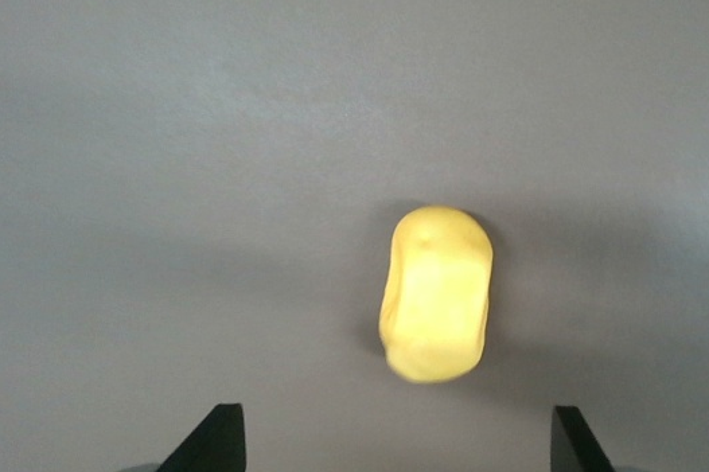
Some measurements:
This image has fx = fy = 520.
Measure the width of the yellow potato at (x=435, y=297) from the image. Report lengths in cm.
4.5 cm
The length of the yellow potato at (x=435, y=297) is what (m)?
0.078 m
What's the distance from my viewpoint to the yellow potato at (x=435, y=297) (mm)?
223 mm
